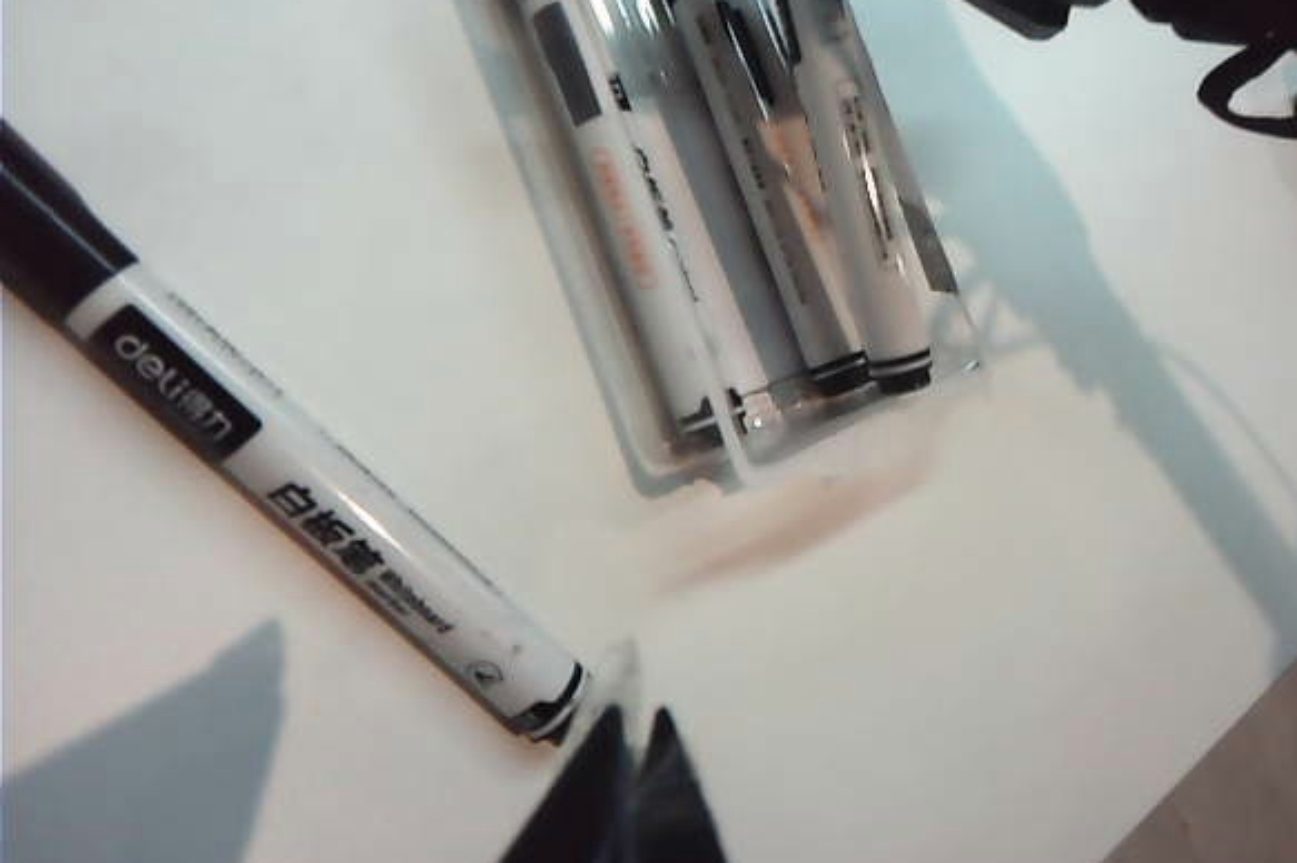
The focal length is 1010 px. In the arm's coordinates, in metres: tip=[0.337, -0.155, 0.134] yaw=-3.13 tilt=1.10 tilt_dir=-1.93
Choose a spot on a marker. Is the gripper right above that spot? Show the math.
Marker: pixel (67, 265)
Where the gripper would land: (312, 789)
Offset right in the picture: about -0.057 m
Offset up in the picture: about 0.071 m
Picture right, in the arm's axes = (cos(yaw), sin(yaw)) = (cos(-3.13), sin(-3.13)) = (-1.000, -0.012)
Picture up, in the arm's axes = (-sin(yaw), cos(yaw)) = (0.012, -1.000)
Move = offset right * picture right + offset up * picture up = -0.057 * (-1.000, -0.012) + 0.071 * (0.012, -1.000) = (0.058, -0.070) m
New position = tip + move = (0.337, -0.155) + (0.058, -0.070) = (0.395, -0.225) m
Distance to move = sqrt(0.058^2 + (-0.070)^2) = 0.091 m
Lined up (within 0.02 m)? 0.091 >= 0.02, so no
